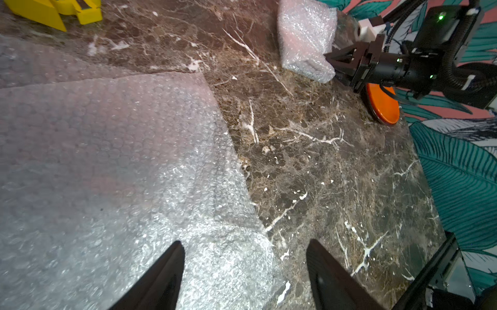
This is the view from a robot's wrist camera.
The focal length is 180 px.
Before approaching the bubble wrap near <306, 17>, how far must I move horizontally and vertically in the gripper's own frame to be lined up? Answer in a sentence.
The gripper should go 0.133 metres right and 0.156 metres up.
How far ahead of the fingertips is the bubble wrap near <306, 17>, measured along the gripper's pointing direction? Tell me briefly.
Estimated 0.390 metres.
